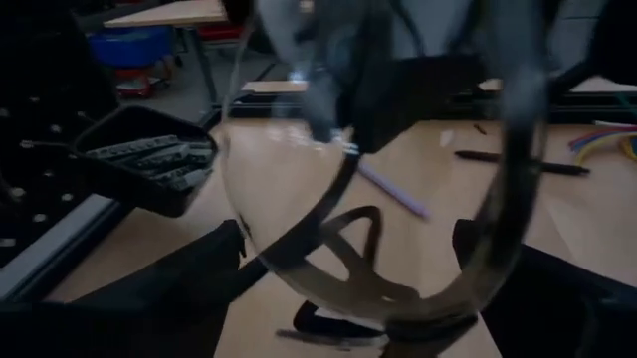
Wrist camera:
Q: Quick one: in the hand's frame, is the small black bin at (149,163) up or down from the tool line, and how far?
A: 34 mm down
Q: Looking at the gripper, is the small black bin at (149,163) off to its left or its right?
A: Left
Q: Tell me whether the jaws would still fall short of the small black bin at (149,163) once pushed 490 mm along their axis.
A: No
